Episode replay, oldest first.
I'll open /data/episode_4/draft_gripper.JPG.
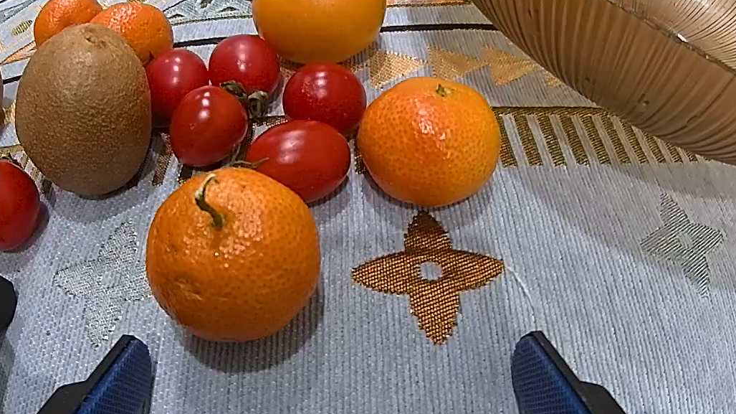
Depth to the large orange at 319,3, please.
~15.4 centimeters.
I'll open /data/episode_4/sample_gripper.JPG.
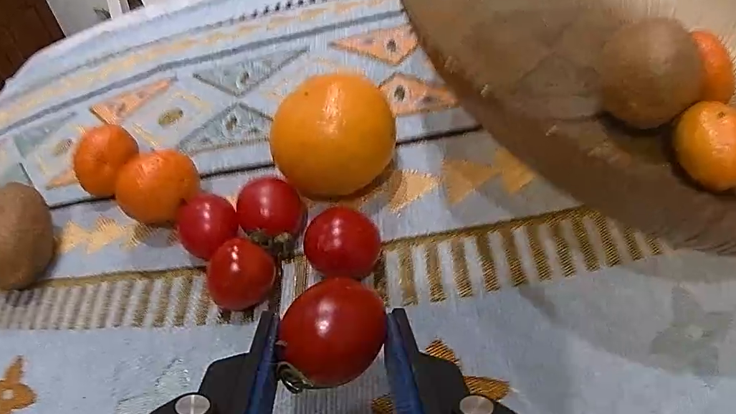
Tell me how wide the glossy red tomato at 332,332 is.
~3.0 centimeters.
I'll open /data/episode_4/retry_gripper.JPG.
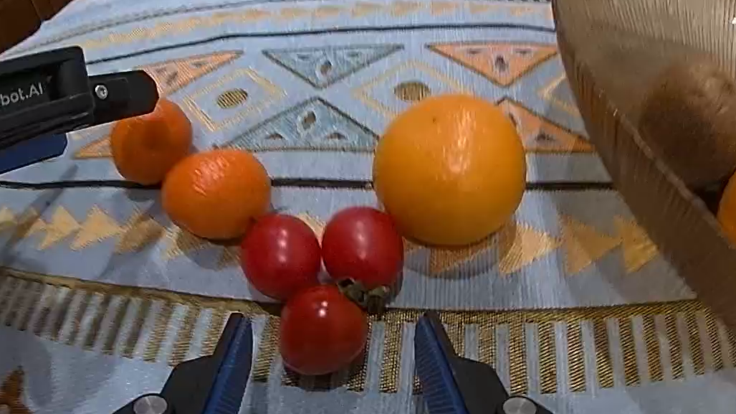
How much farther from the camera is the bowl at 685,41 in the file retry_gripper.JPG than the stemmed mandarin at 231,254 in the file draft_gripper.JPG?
9.6 centimeters.
